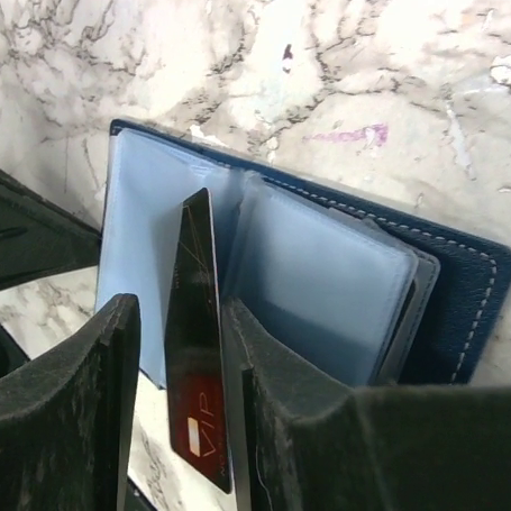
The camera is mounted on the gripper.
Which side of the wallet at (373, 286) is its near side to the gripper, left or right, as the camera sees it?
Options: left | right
left
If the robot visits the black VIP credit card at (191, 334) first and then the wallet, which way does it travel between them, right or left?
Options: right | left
right
